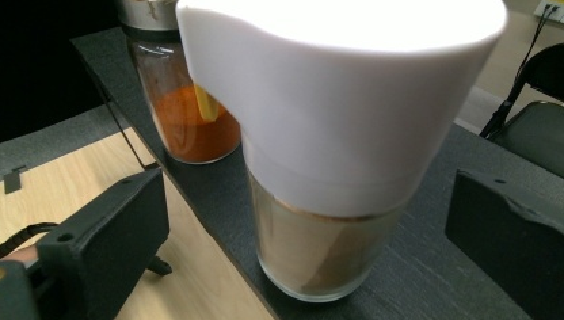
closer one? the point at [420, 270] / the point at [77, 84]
point at [420, 270]
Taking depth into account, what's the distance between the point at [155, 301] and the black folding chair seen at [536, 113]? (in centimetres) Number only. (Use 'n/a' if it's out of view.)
179.8
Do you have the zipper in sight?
no
